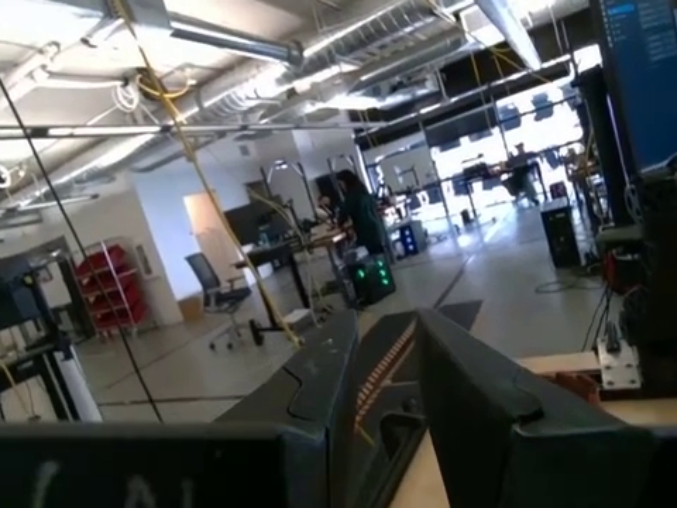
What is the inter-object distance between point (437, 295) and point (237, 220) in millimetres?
2024

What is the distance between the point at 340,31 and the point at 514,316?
3061 mm

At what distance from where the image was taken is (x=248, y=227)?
4429mm

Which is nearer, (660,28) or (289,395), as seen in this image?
(289,395)

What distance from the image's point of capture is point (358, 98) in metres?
5.64

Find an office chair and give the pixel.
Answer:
(210, 288)

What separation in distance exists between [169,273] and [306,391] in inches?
240.17

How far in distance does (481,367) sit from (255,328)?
4.62 metres

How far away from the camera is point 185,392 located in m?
3.79

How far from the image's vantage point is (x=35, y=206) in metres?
5.25

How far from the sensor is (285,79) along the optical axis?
4798mm

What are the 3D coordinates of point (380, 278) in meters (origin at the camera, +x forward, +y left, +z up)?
(4.718, -0.429, -0.254)

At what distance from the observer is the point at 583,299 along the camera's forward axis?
3133mm

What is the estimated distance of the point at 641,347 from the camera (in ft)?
2.26

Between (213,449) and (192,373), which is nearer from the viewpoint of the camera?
(213,449)

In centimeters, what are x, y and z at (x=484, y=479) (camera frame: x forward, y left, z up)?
(6.6, -2.1, -3.3)

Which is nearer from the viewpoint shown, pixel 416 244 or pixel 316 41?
pixel 316 41

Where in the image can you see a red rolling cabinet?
(100, 287)

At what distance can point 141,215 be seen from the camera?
18.812 feet
